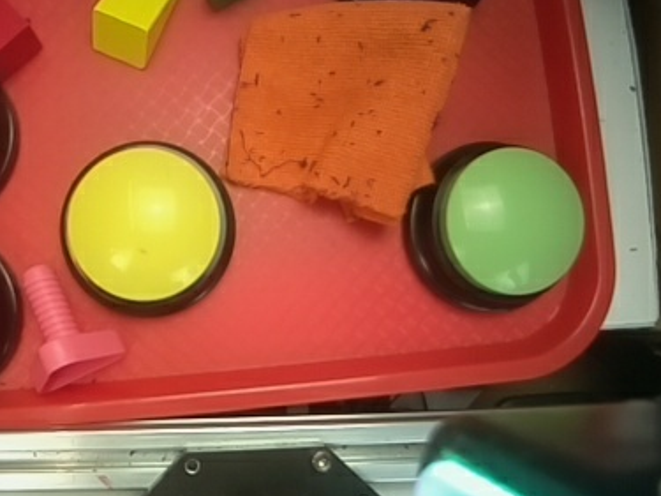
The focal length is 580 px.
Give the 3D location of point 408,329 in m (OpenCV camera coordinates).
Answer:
(0.040, 0.041, 0.307)

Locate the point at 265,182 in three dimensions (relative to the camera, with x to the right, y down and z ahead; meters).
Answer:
(-0.032, -0.033, 0.293)

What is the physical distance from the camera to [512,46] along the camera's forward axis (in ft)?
1.138

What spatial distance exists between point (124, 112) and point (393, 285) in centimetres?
16.2

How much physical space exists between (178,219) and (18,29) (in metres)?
0.123

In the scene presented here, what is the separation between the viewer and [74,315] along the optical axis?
266mm

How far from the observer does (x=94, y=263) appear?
248 mm

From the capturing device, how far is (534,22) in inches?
13.90

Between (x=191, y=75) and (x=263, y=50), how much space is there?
0.038 metres

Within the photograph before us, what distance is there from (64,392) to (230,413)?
0.082 m

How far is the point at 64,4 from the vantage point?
0.286m

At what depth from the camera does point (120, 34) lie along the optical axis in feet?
0.904

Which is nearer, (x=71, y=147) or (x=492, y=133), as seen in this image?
(x=71, y=147)

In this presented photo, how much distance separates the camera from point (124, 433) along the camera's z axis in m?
0.257

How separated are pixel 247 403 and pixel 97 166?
131 mm

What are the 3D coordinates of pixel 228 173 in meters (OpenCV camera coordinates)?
(-0.050, -0.037, 0.291)

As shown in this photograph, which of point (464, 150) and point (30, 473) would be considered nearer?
point (30, 473)

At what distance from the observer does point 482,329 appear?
0.317m

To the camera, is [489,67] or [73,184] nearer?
[73,184]

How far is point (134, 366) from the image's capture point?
272 millimetres

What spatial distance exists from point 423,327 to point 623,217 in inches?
5.45
